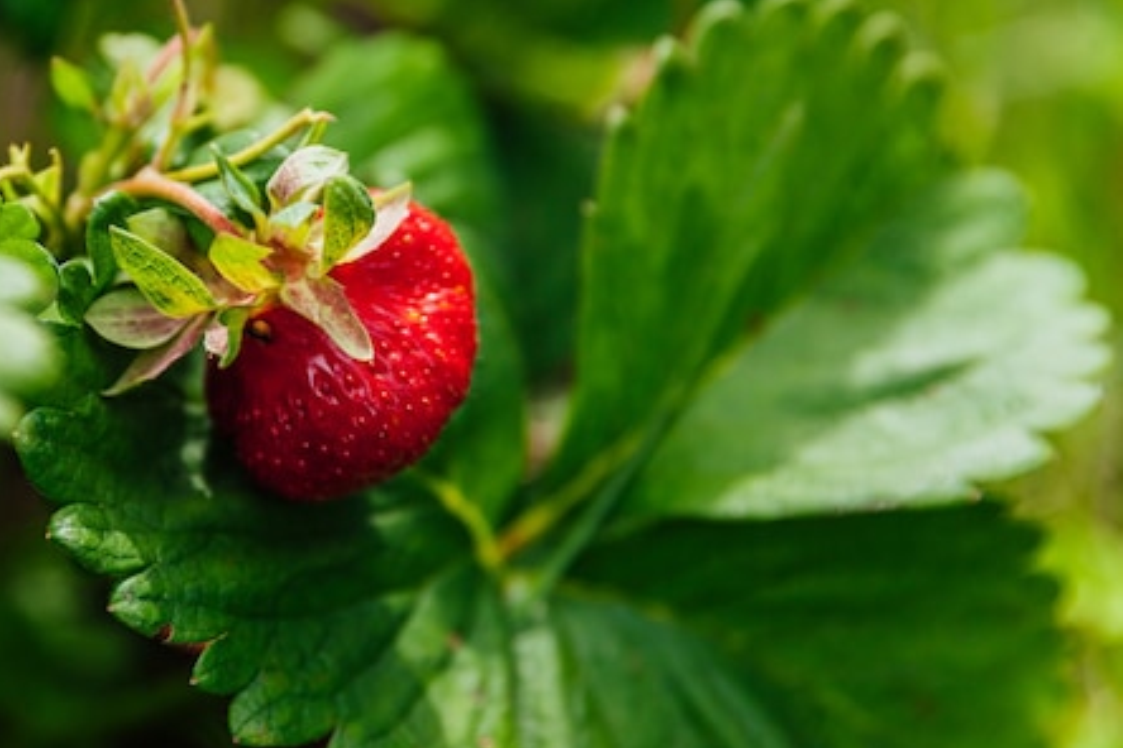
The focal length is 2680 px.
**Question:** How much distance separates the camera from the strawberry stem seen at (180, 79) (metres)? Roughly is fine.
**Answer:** Roughly 0.24 metres.

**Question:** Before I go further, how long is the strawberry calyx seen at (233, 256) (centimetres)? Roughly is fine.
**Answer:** Somewhere around 3 centimetres.

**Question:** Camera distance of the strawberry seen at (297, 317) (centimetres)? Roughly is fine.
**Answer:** Maybe 23 centimetres.

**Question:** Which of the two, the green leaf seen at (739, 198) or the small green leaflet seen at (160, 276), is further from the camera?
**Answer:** The green leaf is deeper.

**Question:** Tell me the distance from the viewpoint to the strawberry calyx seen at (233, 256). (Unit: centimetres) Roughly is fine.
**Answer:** I'd estimate 22 centimetres.

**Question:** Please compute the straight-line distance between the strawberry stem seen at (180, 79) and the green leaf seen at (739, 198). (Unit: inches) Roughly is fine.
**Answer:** ~3 inches

